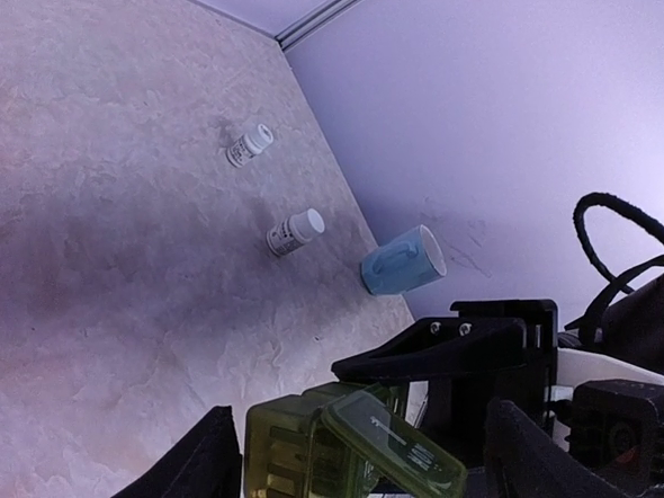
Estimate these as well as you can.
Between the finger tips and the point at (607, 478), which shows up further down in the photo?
The point at (607, 478) is further down in the photo.
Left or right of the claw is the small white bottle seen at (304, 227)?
For the small white bottle seen at (304, 227), it's left.
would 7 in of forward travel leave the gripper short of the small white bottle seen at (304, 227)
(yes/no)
yes
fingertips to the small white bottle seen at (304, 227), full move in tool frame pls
The fingertips will meet the small white bottle seen at (304, 227) after a gripper-frame move of 2.1 in left, 3.7 in down and 12.2 in forward.
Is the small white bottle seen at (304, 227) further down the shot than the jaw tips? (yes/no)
No.
